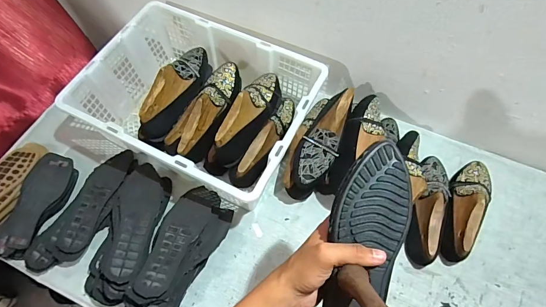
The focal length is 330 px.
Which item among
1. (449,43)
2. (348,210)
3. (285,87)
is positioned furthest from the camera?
(285,87)

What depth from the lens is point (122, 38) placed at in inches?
29.96

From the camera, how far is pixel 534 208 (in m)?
0.729

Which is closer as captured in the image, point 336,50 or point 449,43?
point 449,43

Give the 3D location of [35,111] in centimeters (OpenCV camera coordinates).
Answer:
(-64.3, -11.2, 89.6)

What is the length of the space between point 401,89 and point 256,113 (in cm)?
33.3

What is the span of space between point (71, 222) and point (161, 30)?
0.499m

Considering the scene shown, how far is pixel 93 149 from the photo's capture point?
2.637 feet

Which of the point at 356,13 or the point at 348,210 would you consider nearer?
the point at 348,210

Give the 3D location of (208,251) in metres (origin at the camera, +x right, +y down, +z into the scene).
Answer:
(-0.126, 0.191, 0.637)

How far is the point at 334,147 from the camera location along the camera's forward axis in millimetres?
670

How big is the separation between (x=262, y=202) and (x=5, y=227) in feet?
1.723

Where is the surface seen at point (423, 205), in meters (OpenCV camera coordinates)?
(0.307, 0.107, 0.679)

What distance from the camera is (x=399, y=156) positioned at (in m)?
0.355

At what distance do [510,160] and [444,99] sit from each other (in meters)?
0.230

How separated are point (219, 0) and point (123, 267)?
23.46 inches

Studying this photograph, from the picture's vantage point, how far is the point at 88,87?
28.60 inches

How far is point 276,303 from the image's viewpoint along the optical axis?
33.7 centimetres

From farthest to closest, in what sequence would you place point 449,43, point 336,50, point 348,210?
point 336,50, point 449,43, point 348,210

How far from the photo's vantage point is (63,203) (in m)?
0.721

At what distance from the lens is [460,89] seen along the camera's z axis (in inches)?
27.38

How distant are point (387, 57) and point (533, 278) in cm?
53.4

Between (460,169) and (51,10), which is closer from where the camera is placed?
(460,169)
